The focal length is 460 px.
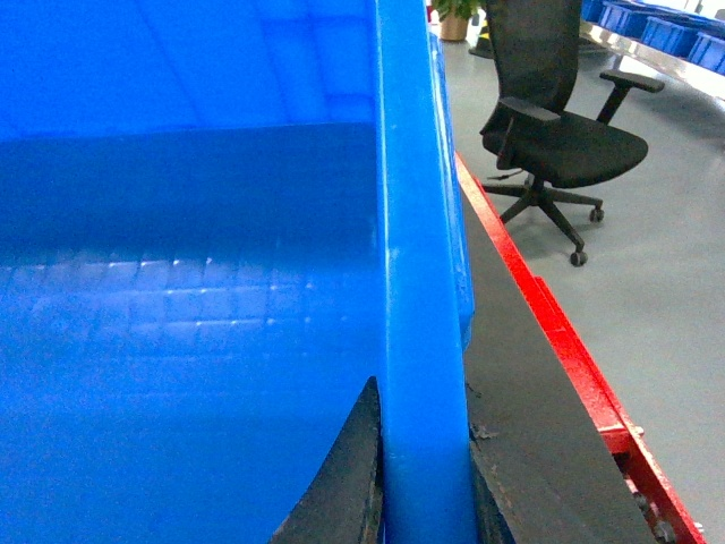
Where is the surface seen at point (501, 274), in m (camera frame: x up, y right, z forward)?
(0.007, 0.172, 0.600)

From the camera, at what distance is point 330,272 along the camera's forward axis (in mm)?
280

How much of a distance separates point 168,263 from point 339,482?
244 mm

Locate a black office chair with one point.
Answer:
(555, 136)

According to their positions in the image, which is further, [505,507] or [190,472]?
[190,472]

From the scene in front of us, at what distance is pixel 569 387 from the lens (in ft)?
1.52

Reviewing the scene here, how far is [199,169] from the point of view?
12.09 inches

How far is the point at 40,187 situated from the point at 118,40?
0.13 meters

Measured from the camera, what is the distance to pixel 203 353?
256 millimetres

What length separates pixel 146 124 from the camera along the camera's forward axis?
12.24 inches

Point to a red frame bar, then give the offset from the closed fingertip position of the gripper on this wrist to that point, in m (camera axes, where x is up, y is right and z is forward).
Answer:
[544, 329], offset (-0.034, 0.193, 0.427)

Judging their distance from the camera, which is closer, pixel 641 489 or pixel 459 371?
pixel 459 371

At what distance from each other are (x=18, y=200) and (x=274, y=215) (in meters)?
0.18

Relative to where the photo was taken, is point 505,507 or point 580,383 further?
point 580,383

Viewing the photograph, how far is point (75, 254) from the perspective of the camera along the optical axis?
296mm

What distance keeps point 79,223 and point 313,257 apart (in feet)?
0.53

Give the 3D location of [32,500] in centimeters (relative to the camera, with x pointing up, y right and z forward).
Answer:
(-11.1, -17.1, 22.9)

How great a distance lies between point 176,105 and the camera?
0.30m

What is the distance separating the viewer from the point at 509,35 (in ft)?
5.48
